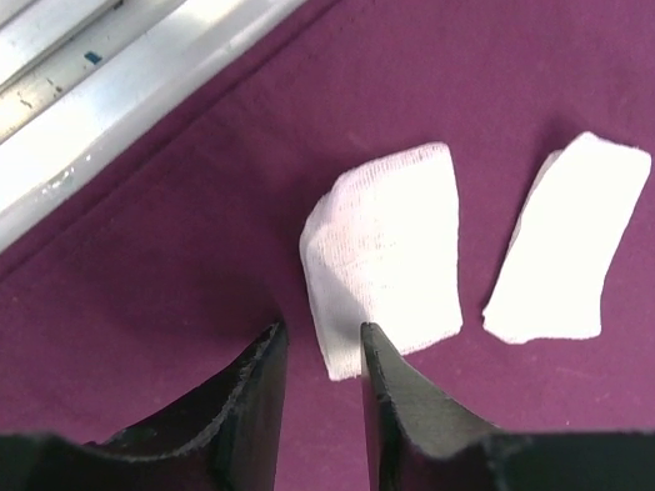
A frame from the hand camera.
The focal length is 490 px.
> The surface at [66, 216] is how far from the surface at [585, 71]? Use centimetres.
14.9 centimetres
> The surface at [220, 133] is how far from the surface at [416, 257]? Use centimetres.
6.8 centimetres
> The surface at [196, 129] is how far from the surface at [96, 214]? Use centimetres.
3.3 centimetres
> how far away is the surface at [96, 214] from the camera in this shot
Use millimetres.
123 millimetres
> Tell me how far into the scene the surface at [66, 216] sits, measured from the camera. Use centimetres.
12.2 centimetres
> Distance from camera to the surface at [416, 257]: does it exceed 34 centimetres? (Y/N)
N
